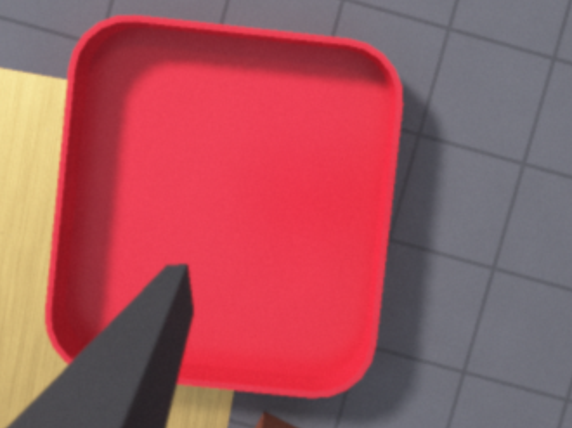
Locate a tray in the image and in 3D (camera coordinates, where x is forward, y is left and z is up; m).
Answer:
[229,196], at (0.296, 0.024, 0.008)

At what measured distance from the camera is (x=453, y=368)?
0.308 meters

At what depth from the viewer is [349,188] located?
295mm

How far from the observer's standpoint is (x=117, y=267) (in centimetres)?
30.2

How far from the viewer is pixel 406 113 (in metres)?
0.293

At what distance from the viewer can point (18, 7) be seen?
0.290 meters

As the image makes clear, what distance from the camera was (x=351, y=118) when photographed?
29.1cm

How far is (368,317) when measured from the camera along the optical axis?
0.980 feet
